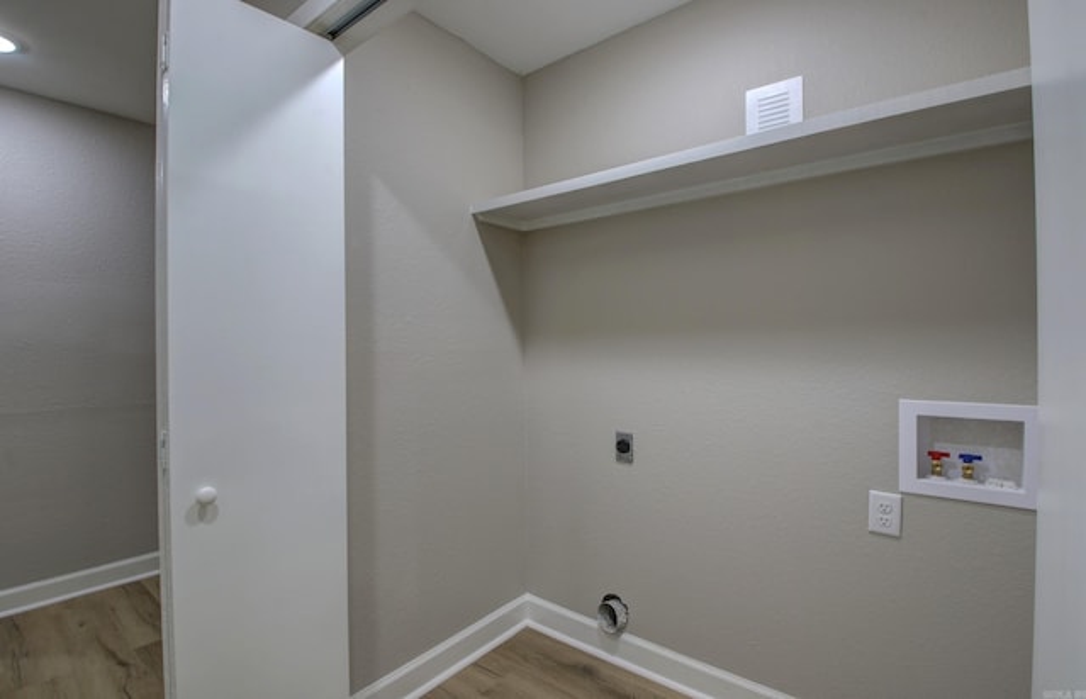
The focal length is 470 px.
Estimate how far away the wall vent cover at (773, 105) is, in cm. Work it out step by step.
Edge pixels: (744, 105), (803, 105)
True span ≈ 20.1 cm
Span in the image = 803 - 744 = 59 px
Distance from the camera = focal length × true span / span in the image = 470 × 20.1 / 59 = 160.1 cm
